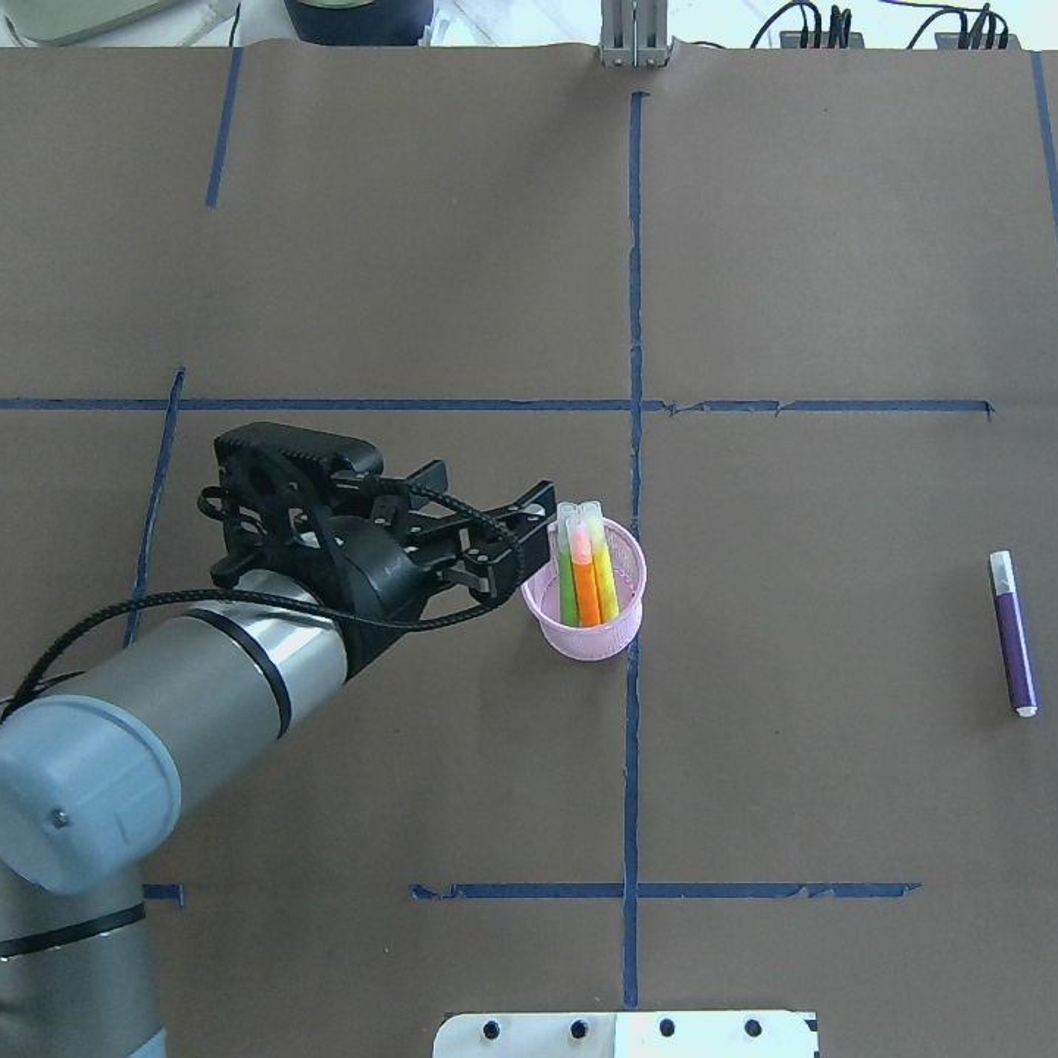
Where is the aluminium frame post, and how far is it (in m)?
(631, 33), 0.992 m
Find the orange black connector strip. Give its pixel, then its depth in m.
(804, 38), 1.132 m
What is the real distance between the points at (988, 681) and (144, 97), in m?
0.968
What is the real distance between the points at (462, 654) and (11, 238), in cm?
59.1
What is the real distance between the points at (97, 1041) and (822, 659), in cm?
53.9
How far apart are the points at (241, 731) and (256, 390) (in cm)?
52.2
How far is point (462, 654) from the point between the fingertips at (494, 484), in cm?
21.2
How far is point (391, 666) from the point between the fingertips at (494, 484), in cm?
23.5
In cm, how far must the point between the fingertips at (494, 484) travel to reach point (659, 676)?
23.8
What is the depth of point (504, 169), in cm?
98.7
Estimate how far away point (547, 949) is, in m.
0.739
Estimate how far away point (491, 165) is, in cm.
98.6
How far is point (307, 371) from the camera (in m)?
0.906
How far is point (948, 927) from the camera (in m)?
0.753
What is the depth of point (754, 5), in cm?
120.1
